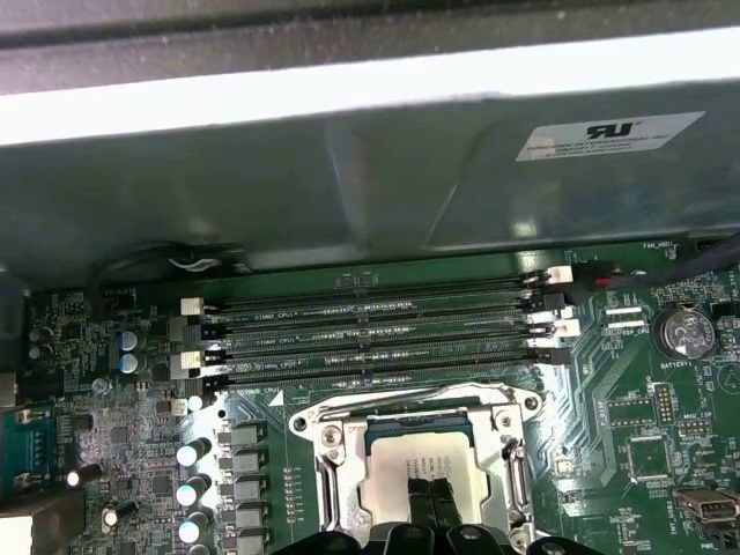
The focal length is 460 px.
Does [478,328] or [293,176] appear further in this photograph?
[478,328]

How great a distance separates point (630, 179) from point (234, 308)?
0.485ft

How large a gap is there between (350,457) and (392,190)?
0.369 feet

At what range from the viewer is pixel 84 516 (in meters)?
0.182

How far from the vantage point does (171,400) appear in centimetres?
18.5

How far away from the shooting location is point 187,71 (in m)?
0.046

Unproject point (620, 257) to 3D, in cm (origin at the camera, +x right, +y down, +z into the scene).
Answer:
(10.6, -1.1, 19.3)

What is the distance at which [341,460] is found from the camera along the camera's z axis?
0.590 feet

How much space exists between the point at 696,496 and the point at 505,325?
3.79 inches

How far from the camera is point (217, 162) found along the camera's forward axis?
0.090 m

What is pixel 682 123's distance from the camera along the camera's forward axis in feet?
0.275

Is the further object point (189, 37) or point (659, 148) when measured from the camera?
point (659, 148)

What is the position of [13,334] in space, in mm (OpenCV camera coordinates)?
(-122, 18, 154)

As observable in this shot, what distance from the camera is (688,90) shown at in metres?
0.048

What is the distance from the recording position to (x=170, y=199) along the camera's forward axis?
111 mm

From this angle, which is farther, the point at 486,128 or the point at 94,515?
the point at 94,515

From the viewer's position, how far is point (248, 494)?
0.176 meters

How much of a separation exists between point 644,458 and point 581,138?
0.506 ft

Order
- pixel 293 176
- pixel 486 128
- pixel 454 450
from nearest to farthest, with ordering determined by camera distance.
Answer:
pixel 486 128 → pixel 293 176 → pixel 454 450

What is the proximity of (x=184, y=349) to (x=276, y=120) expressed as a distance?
0.146 meters

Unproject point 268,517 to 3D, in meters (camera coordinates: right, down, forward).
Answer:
(-0.041, 0.094, 0.181)

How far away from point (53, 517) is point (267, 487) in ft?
0.252

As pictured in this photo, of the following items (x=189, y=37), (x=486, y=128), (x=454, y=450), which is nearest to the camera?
(x=189, y=37)
